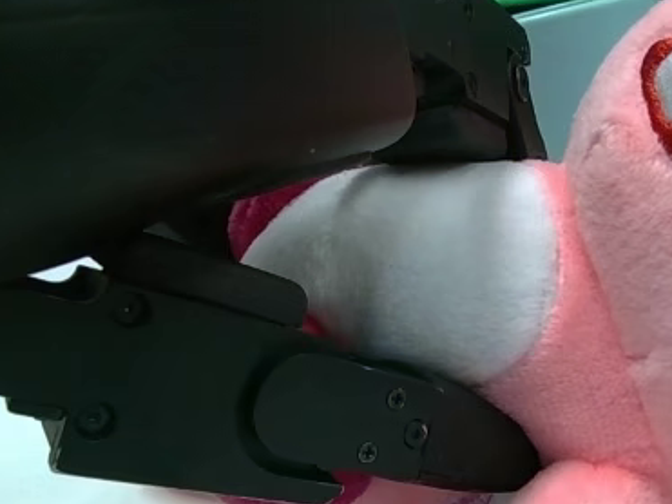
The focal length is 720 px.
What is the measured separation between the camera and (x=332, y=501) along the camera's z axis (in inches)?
3.86

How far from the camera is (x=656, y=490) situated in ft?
0.314

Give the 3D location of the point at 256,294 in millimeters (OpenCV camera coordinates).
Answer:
(-10, 6, 96)

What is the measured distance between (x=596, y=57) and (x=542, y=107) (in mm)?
26

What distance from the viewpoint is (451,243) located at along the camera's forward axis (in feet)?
0.356

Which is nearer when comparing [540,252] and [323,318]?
[540,252]

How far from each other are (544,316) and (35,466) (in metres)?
0.203

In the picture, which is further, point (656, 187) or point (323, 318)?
point (323, 318)

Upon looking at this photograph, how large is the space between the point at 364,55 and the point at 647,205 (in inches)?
1.57

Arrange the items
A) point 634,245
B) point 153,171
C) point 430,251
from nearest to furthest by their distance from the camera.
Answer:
point 153,171, point 634,245, point 430,251

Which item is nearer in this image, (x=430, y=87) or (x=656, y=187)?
(x=656, y=187)

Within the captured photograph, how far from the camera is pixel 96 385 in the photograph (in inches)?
3.32

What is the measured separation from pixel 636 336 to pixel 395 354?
3.7 cm

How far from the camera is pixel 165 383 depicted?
8.8 cm

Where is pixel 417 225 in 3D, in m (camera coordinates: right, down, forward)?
(0.013, -0.004, 0.114)

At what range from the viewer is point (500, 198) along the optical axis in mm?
108

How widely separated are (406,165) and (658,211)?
5.2cm

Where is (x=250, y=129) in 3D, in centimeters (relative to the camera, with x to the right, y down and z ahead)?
(-0.8, -1.2, 7.3)

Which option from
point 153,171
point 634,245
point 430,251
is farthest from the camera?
point 430,251

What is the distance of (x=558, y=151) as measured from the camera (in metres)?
0.265

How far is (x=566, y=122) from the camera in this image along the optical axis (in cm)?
26.2

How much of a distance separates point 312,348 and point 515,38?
0.246 ft

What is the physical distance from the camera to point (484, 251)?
104mm
